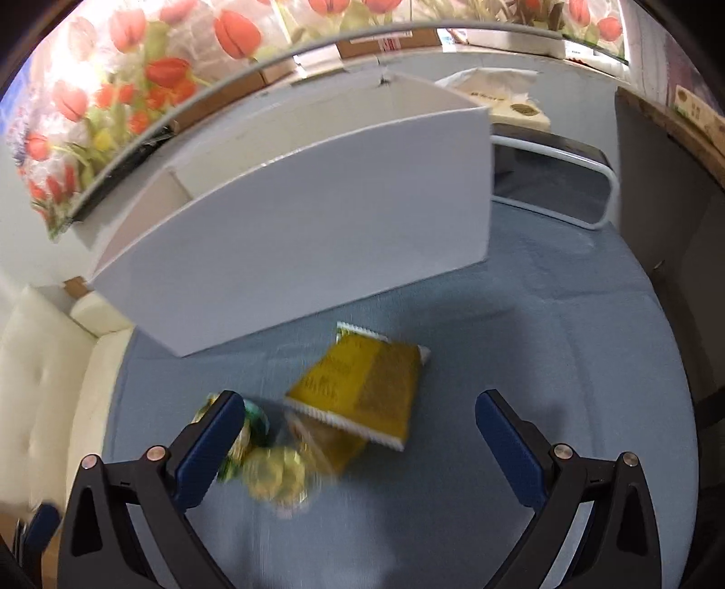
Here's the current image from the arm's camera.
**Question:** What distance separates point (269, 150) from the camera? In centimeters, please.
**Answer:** 27.2 centimeters

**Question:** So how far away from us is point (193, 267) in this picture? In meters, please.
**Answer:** 0.148 meters

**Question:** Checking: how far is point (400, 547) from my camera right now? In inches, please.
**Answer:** 4.3 inches

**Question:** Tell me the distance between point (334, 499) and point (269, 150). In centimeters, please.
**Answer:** 33.9 centimeters

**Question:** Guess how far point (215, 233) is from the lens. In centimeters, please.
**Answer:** 13.4 centimeters

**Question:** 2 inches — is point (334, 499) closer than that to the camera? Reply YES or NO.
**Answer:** NO

